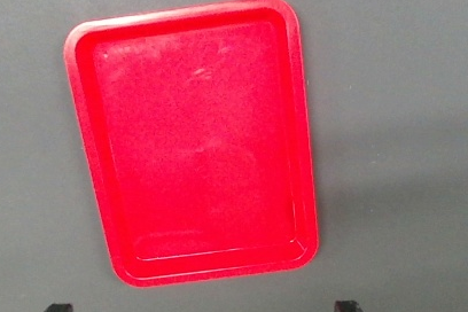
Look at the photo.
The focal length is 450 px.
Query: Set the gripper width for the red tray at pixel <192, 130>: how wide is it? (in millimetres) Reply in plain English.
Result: To fit around the red tray at pixel <192, 130>, the fingers should spread 269 millimetres.
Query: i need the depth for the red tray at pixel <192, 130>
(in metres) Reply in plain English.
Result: The depth of the red tray at pixel <192, 130> is 0.548 metres.
